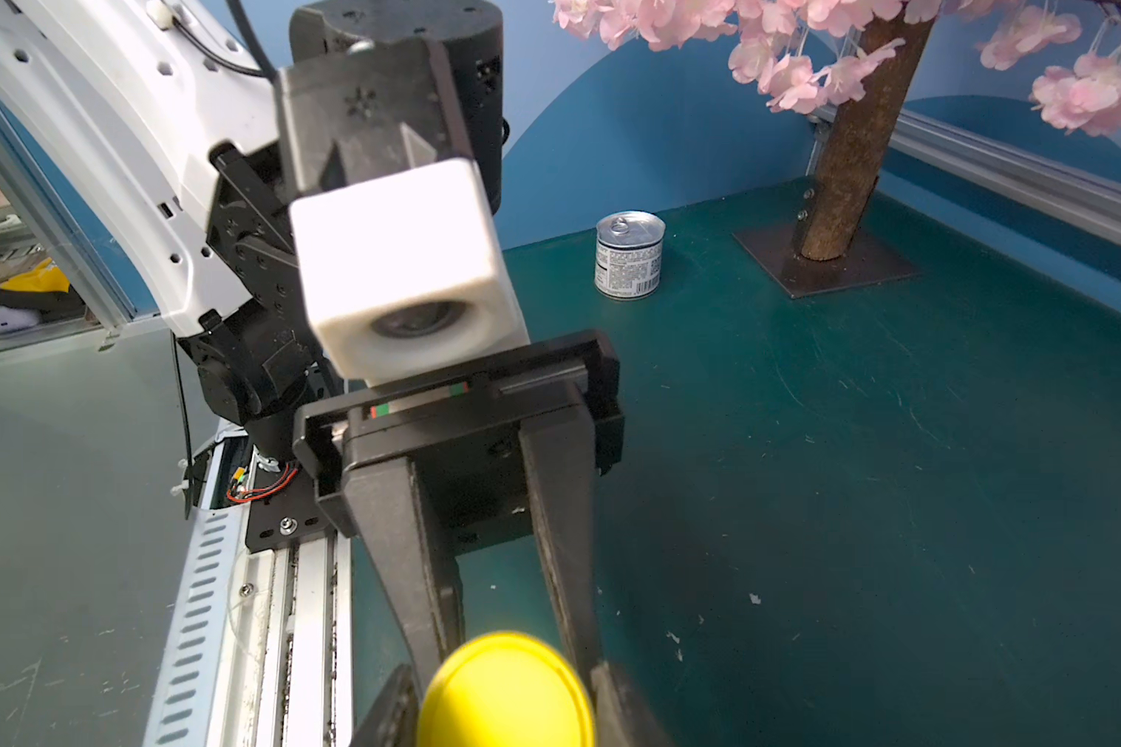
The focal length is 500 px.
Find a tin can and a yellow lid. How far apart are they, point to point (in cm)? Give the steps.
Tin can: at (631, 232), depth ≈ 55.0 cm
Yellow lid: at (503, 722), depth ≈ 8.9 cm
Gap across the image ≈ 28.1 cm
Depth gap = 55.0 − 8.9 = 46.1 cm
Distance = √(gap across the image² + depth gap²) = √(28.1² + 46.1²) = 54.0 cm
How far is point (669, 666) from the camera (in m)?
0.31
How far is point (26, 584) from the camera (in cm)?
40.1
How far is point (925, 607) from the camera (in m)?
0.31
